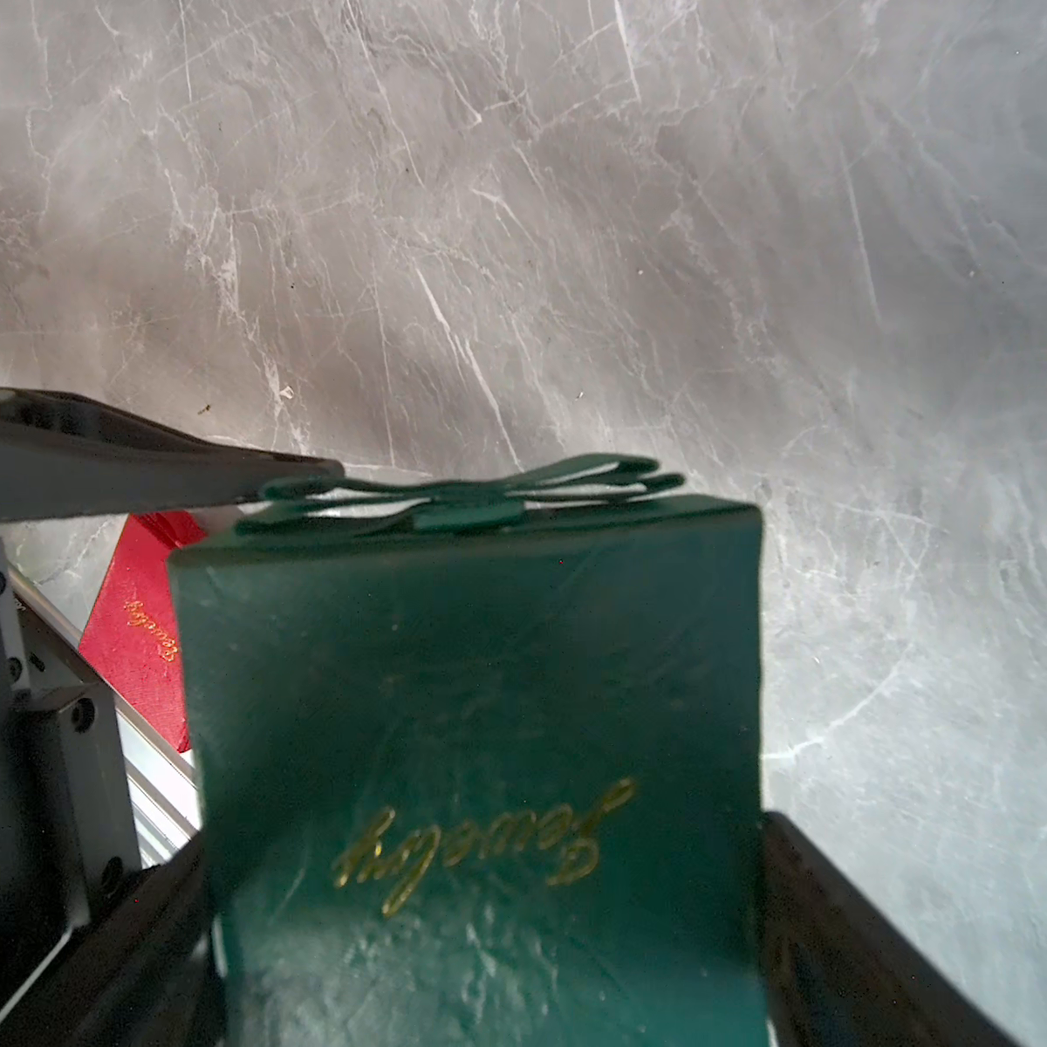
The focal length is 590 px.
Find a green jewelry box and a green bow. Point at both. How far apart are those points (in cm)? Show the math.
Green jewelry box: at (474, 674), depth: about 8.1 cm
Green bow: at (439, 514), depth: about 8.3 cm
Gap in the image plane: about 2.1 cm
Depth gap = 8.3 - 8.1 = 0.2 cm
Distance = sqrt(gap in the image plane^2 + depth gap^2) = sqrt(2.1^2 + 0.2^2) = 2.1 cm
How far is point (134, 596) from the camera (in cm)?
30.0
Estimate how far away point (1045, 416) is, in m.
0.204
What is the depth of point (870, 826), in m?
0.230
